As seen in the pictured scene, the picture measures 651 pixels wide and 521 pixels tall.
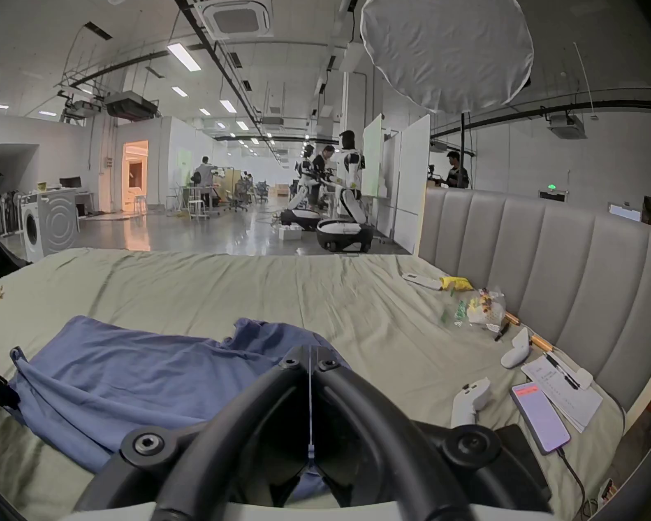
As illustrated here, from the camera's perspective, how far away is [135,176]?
5344mm

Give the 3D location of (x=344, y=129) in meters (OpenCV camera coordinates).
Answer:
(0.516, -3.343, 5.384)

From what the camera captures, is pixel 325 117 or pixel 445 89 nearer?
pixel 445 89

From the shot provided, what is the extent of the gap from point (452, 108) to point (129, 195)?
8146 millimetres

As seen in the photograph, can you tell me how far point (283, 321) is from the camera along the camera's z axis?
1.729 feet

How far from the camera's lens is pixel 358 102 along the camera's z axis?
17.018ft

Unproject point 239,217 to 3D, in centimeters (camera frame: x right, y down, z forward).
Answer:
(-199.8, -98.4, 512.5)

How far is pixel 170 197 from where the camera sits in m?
5.67

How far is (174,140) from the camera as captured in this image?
17.846 ft

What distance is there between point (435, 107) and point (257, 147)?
22.480 ft

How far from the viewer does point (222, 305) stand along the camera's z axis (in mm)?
555

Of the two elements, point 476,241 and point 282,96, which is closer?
point 476,241

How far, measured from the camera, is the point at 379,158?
11.748ft

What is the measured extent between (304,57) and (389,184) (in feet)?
16.01

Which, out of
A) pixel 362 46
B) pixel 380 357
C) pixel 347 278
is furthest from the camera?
pixel 362 46

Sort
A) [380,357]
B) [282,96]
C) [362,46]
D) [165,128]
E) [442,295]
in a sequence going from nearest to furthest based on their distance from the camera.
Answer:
1. [380,357]
2. [442,295]
3. [362,46]
4. [165,128]
5. [282,96]

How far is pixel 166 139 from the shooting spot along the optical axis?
521.5 centimetres

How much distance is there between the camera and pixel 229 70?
480.0cm

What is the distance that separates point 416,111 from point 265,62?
4.89m

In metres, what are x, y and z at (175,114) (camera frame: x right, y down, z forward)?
(-4.807, -4.687, 5.488)

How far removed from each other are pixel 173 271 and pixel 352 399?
84.8 centimetres

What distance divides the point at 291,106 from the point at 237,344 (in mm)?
8308

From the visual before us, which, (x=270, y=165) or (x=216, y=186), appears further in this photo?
(x=270, y=165)
